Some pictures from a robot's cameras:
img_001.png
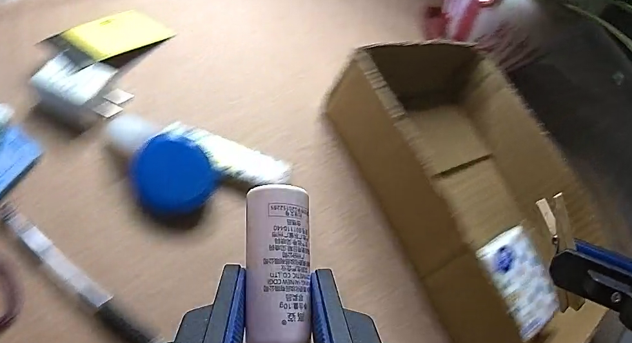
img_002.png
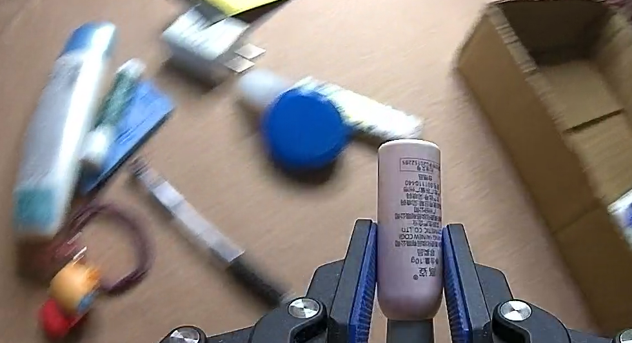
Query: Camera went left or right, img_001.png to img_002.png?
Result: Left.
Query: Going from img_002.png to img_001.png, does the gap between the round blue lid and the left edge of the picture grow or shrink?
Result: Shrink.
